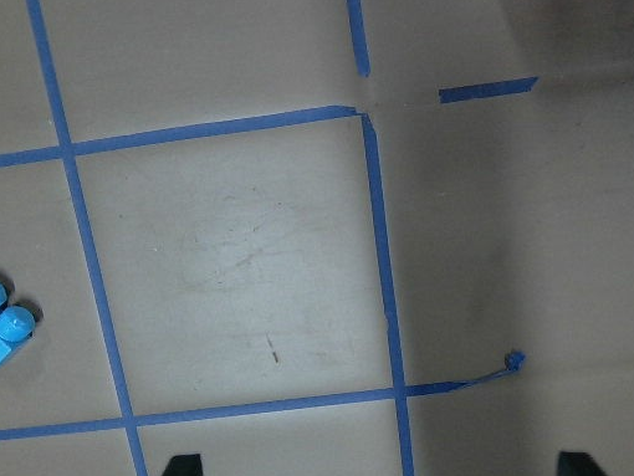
> How far is the point at (287, 220) away from the point at (627, 198) in metres? Tell me briefly.
As the crow flies, the point at (287, 220) to the point at (627, 198) is 0.268 meters.
> How much distance separates the camera from the point at (267, 42) in metres? Tell me briefly.
From the viewpoint of this photo, the point at (267, 42) is 0.442 meters away.
> Find the distance between the point at (204, 421) and the camera. Measure in metres. Tell me briefly.
From the viewpoint of this photo, the point at (204, 421) is 0.509 meters away.
> How far does the camera sit from the point at (287, 220) in metres? Tell me briefly.
In this image, the depth of the point at (287, 220) is roughly 0.468 meters.
> What depth would a depth sensor at the camera report for the point at (128, 78) in metres? Tell me briefly.
Along the camera's viewing axis, the point at (128, 78) is 0.455 meters out.
